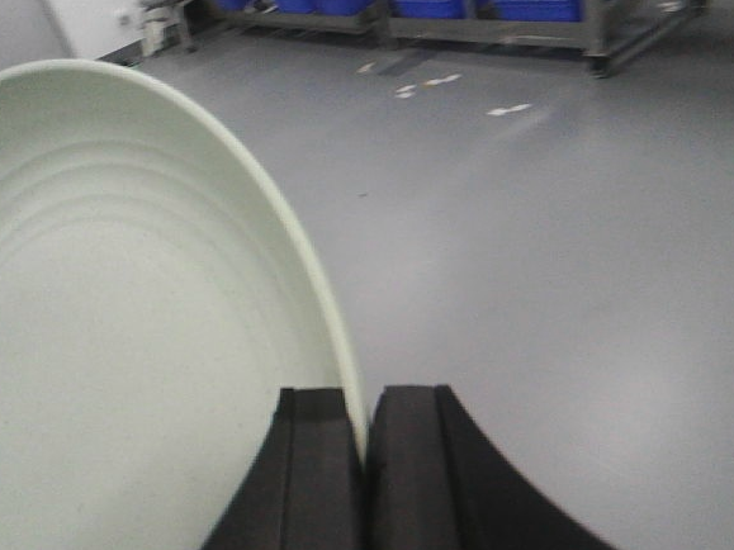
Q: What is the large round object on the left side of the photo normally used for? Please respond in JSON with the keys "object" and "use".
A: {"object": "plate", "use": "serving or holding food"}
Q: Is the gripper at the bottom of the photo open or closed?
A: Nearly closed
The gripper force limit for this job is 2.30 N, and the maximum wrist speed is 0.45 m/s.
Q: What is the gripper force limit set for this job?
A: 2.30 N
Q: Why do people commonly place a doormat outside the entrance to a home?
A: A doormat allows people to wipe dirt and moisture from their shoes before entering.
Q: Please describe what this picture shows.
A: A pale green plate fills the left side of the view beside dark gripper fingers, with a grey floor beyond and blue containers on a metal rack in the background.
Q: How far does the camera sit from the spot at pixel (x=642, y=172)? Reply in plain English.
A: Estimated at 1.786 meters.
